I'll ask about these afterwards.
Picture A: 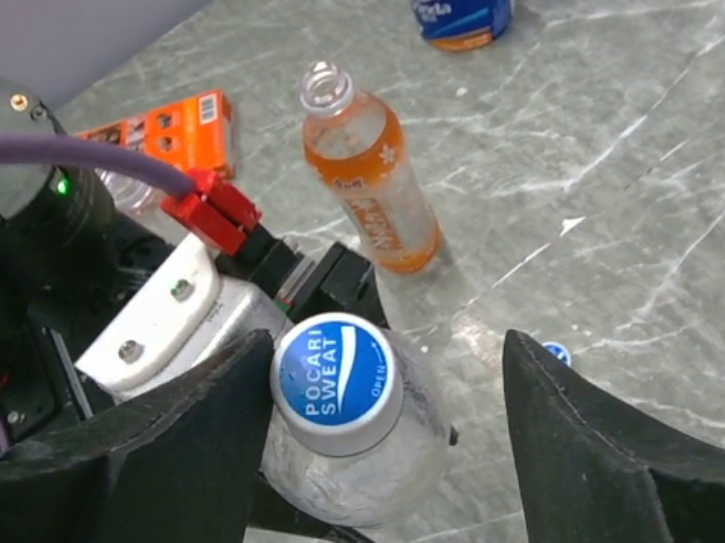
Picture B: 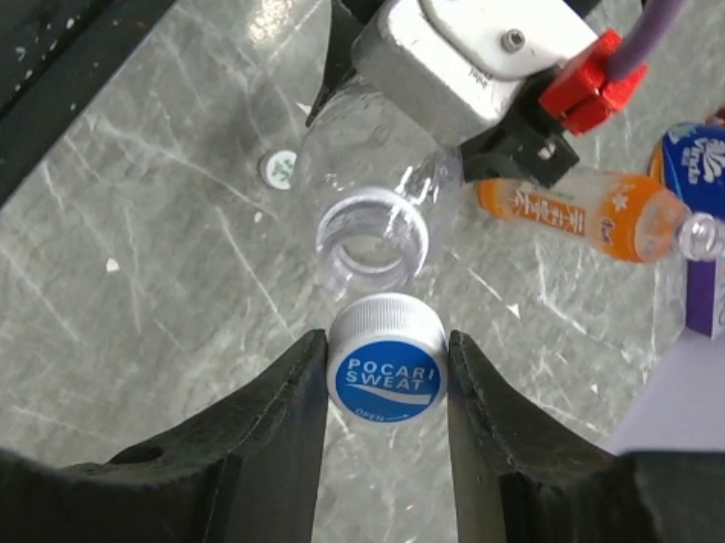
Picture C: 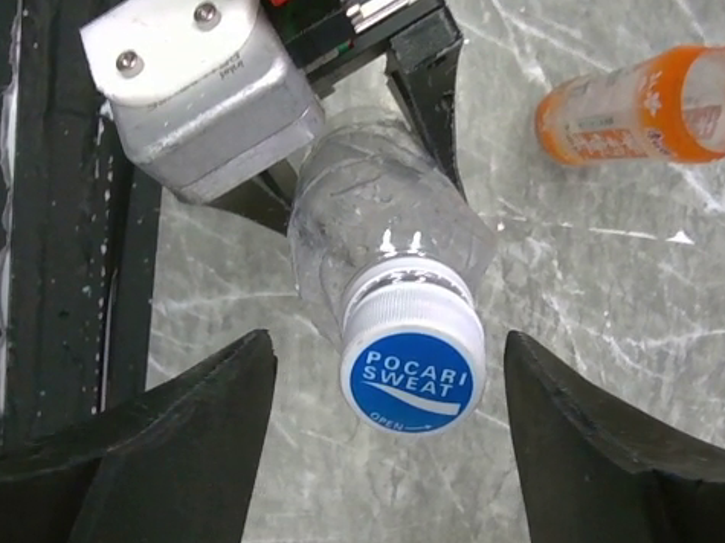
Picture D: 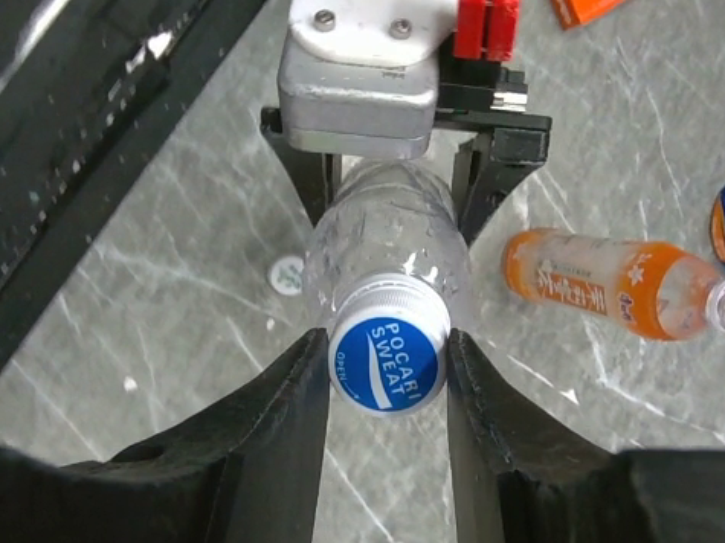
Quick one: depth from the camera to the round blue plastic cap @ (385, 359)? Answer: 14.1cm
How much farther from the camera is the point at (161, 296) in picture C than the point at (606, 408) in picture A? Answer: 36.1cm
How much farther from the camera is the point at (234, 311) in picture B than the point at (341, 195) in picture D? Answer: 25.1cm
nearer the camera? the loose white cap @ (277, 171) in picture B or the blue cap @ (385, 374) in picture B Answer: the blue cap
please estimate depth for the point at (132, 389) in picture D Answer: 44.2cm
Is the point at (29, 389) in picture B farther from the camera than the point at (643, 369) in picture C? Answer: no
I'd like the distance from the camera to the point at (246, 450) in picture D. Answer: 7.7cm
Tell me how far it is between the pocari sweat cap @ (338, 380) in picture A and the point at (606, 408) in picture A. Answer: 5.9cm
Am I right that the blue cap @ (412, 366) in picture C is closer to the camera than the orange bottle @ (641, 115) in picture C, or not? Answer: yes
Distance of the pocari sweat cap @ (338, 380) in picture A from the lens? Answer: 13.1cm
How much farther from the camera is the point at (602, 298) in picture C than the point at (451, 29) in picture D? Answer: 33.4cm
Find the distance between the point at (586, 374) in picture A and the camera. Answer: 44.7cm
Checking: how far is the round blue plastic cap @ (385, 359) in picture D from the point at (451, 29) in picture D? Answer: 8.8cm
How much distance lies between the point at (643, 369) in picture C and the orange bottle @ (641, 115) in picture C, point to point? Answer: 27.7cm
